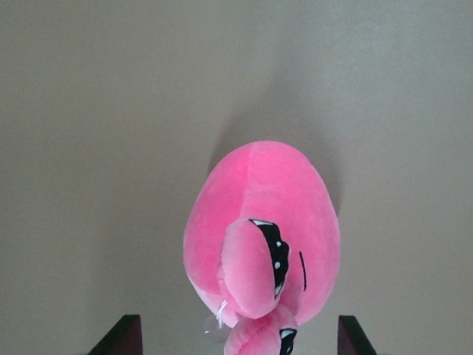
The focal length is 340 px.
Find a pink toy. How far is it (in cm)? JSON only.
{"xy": [262, 241], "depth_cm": 20.0}
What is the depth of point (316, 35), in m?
0.34
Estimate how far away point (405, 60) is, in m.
0.33
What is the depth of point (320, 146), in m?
0.36
